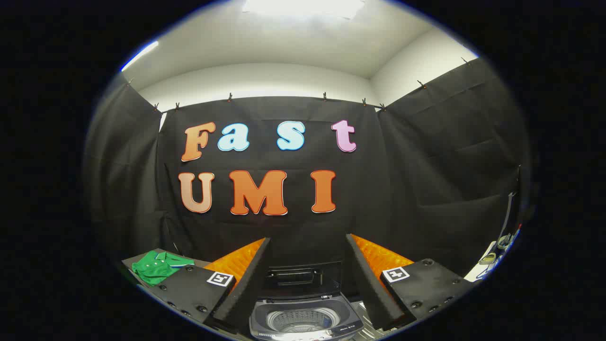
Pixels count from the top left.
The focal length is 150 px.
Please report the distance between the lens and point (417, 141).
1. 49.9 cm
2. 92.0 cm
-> 2.
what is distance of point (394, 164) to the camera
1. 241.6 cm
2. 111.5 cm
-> 2.
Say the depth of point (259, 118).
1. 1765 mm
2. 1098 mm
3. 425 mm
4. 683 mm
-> 2.
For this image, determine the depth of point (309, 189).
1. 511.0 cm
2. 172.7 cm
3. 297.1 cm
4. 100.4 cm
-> 4.
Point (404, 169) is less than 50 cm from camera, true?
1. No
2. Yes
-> 1.
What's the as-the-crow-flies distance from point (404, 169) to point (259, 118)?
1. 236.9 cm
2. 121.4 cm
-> 2.
